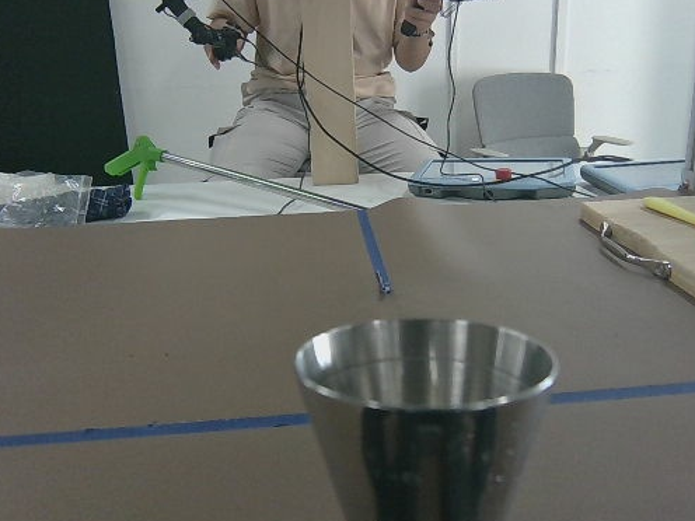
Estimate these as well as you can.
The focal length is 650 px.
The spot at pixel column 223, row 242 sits 62.4cm from the camera.
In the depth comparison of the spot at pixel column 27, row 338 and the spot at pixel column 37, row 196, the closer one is the spot at pixel column 27, row 338.
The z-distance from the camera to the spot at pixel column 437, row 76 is 253.3cm.
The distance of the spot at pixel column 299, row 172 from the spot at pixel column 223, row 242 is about 102.4cm.
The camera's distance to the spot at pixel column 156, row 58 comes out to 238.9cm.
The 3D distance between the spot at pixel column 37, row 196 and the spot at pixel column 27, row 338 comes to 61.4cm.
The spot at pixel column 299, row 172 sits 162.8cm from the camera.
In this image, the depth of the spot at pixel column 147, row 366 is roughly 39.5cm.
